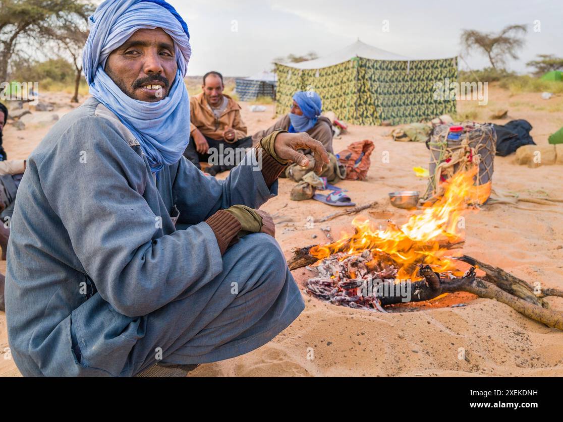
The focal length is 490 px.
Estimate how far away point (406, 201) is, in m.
5.23
